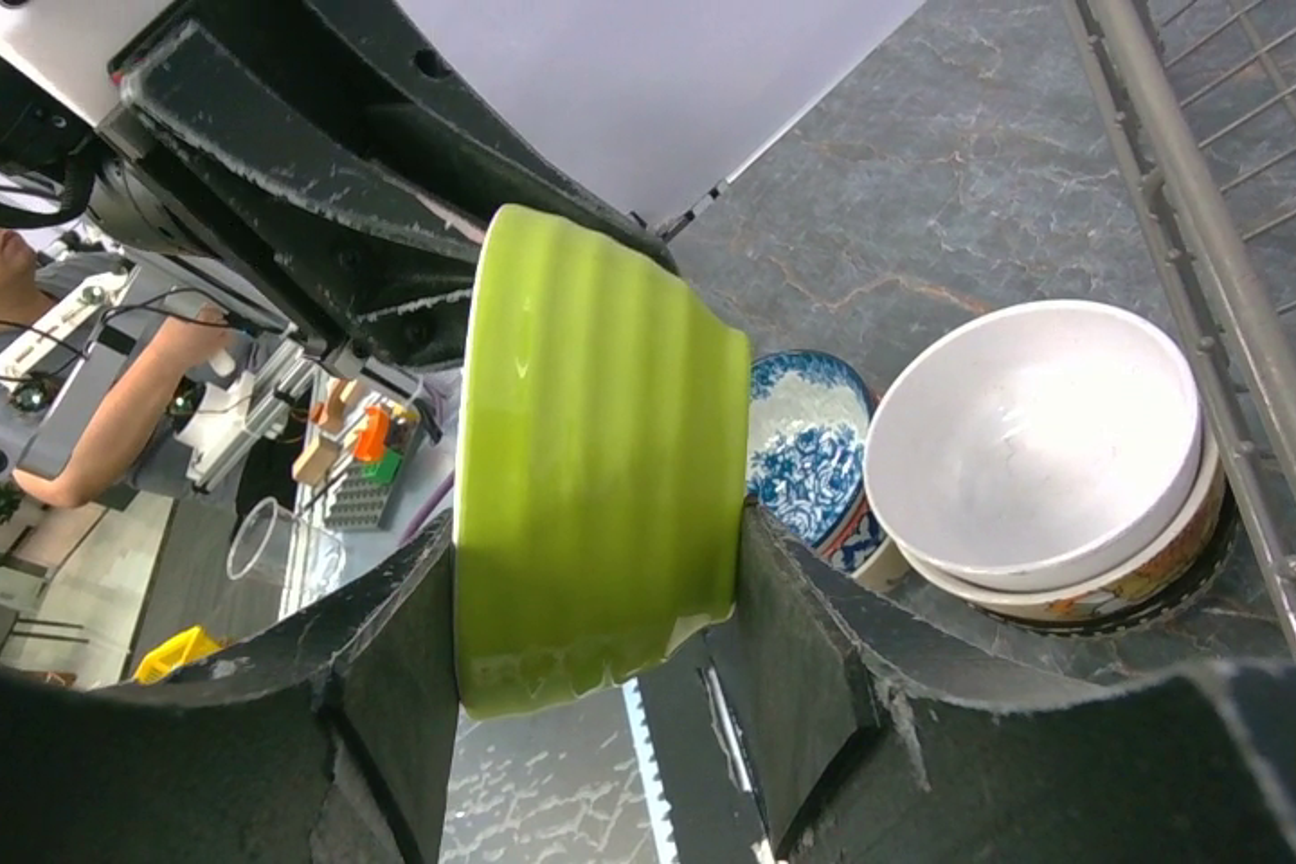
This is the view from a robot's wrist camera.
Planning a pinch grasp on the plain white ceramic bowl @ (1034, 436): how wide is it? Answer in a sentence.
The span of the plain white ceramic bowl @ (1034, 436) from edge to edge is 11.0 cm.

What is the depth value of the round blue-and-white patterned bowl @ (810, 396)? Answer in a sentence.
The distance between the lens and the round blue-and-white patterned bowl @ (810, 396) is 39.1 cm.

